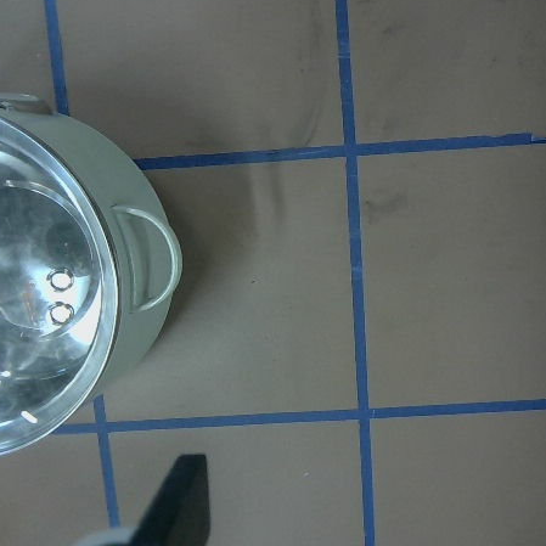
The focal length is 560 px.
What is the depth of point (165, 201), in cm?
48.8
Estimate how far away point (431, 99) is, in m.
0.471
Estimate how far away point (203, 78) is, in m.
0.472
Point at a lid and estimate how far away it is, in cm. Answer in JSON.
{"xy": [29, 285], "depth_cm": 43.3}
